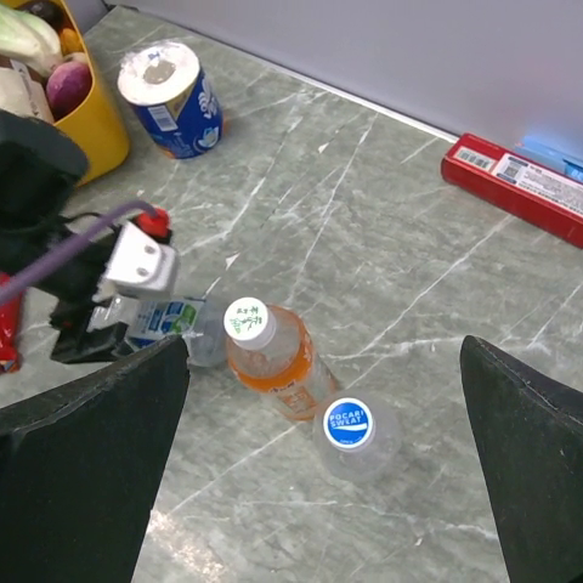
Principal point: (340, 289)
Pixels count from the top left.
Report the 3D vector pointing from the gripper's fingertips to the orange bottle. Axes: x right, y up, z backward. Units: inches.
(-1.5, -1.2, -6.9)
